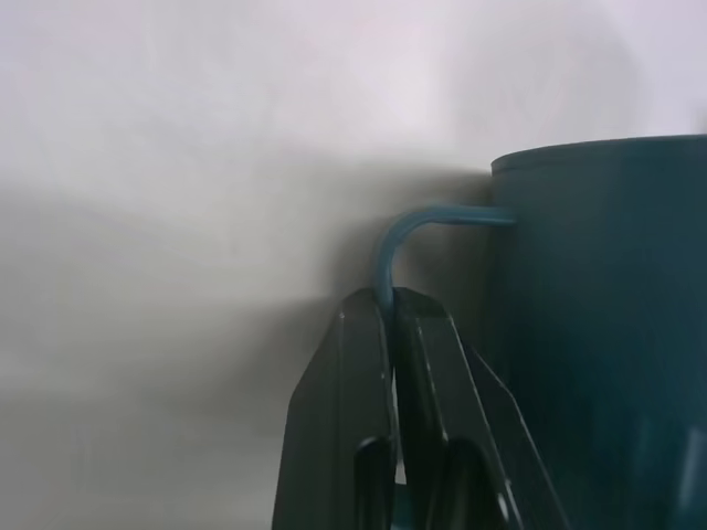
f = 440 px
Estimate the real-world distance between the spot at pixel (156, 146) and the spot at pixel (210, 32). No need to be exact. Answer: 3cm
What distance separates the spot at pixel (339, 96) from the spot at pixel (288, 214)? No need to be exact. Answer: 3cm
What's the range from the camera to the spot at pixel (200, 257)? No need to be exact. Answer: 9cm
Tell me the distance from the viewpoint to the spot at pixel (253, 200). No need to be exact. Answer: 10cm
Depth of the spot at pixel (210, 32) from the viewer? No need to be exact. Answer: 9cm
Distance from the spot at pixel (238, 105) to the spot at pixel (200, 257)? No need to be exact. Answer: 3cm
